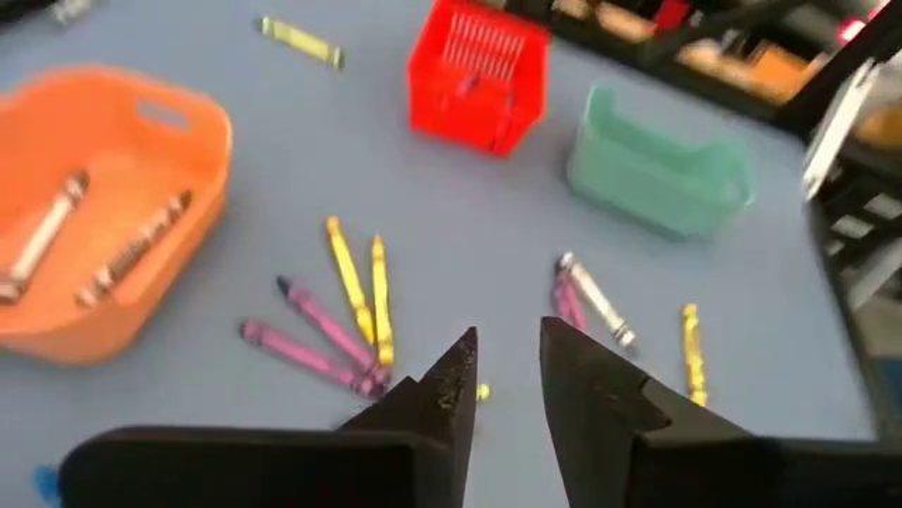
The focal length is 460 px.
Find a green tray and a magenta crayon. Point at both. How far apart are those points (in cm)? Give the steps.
Green tray: pixel (681, 185), depth ≈ 36.0 cm
Magenta crayon: pixel (299, 297), depth ≈ 26.9 cm
Offset in the image plane ≈ 28.3 cm
Depth offset = 36.0 - 26.9 = 9.1 cm
Total distance = √(offset in the image plane² + depth offset²) = √(28.3² + 9.1²) = 29.7 cm
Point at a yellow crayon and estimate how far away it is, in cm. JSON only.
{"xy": [333, 227], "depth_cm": 30.2}
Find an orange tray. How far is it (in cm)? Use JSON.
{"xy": [104, 122], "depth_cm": 27.4}
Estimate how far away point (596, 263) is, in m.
0.360
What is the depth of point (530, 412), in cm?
27.2
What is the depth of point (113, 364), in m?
0.227
